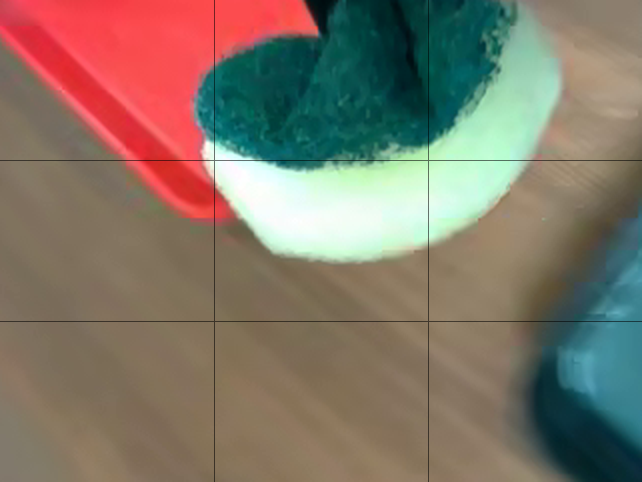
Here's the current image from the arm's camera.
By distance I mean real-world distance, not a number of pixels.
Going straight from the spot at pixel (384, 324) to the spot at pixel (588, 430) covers nine centimetres.
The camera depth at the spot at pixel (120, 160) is thirty-six centimetres.
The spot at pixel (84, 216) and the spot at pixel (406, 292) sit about twenty-one centimetres from each other.
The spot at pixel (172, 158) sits thirty-three centimetres from the camera.
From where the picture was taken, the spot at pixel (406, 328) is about twenty-seven centimetres away.
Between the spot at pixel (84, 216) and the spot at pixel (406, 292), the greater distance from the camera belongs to the spot at pixel (84, 216).
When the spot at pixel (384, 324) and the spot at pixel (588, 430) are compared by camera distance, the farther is the spot at pixel (384, 324).
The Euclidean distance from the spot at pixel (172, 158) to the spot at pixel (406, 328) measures fifteen centimetres.
